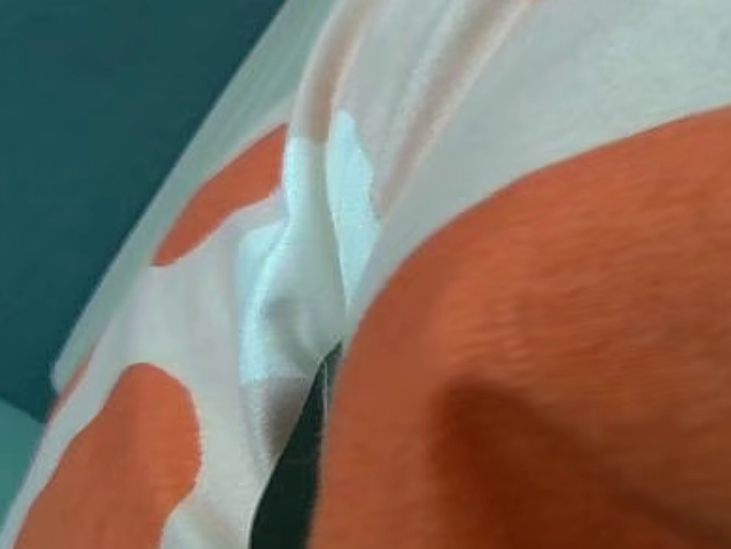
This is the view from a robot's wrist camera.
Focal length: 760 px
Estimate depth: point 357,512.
6.5 cm

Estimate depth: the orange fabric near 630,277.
6.5 cm

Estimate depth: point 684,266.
6.4 cm

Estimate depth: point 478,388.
6.5 cm

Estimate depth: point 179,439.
10.2 cm

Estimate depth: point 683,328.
6.3 cm

